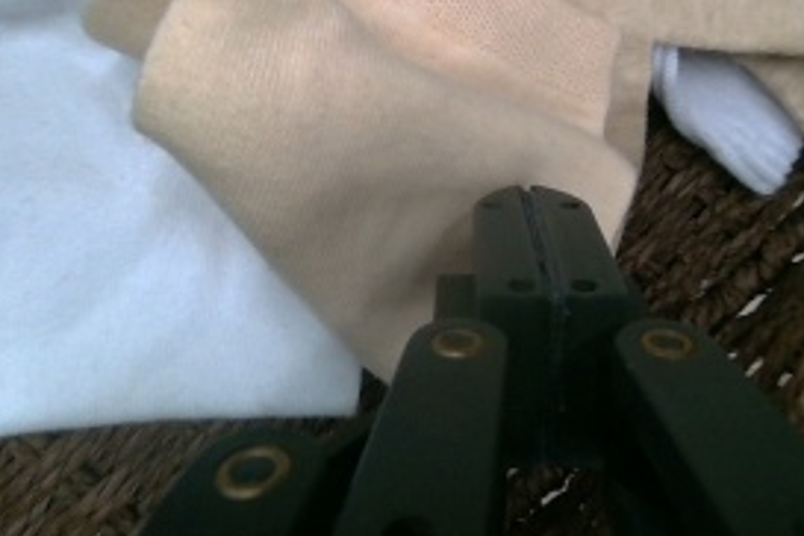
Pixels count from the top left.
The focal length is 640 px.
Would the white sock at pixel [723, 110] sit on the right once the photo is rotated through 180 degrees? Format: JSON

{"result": "no"}

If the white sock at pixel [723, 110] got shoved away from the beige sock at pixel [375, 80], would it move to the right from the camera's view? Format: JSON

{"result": "yes"}

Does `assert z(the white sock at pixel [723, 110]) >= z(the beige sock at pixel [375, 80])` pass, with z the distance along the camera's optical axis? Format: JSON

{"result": "yes"}

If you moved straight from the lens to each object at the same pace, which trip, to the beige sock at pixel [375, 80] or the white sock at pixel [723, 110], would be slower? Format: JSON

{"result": "the white sock"}

